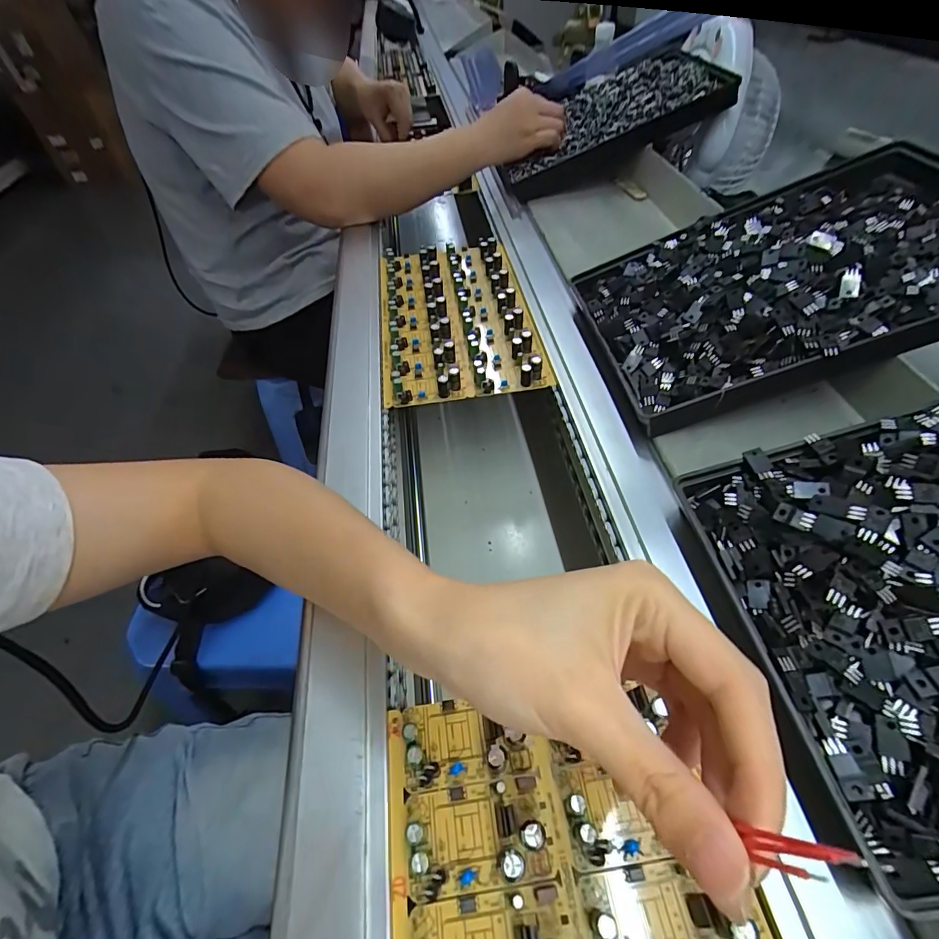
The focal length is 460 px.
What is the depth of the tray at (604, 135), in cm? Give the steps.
Opposite edges: (506, 191), (728, 71)
True size ≈ 32.8 cm
Size in pixels = √((728 - 506)² + (191 - 71)²) = 252 px
Distance = focal length × true size / size in pixels = 460 × 32.8 / 252 = 59.9 cm
